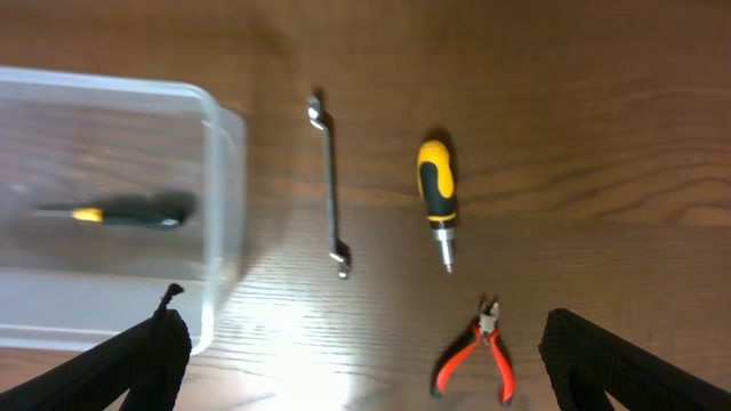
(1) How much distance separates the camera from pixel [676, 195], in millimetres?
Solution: 338 mm
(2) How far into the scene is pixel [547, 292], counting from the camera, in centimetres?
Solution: 35.3 cm
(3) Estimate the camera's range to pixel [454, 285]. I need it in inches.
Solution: 13.9 in
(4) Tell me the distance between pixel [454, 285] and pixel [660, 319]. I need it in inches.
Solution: 8.1 in
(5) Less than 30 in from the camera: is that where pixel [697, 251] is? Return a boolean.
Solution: true
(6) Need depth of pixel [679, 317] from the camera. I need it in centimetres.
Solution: 35.5 cm
